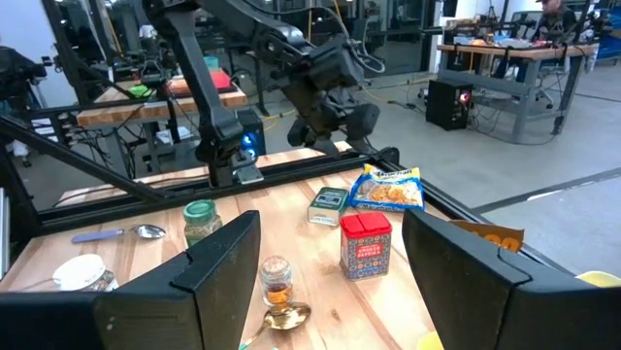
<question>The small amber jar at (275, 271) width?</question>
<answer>3.8 centimeters</answer>
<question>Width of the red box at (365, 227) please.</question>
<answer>6.7 centimeters</answer>
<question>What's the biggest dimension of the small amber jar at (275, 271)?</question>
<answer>6.2 centimeters</answer>
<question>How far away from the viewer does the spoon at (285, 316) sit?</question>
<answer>38.0 centimeters</answer>
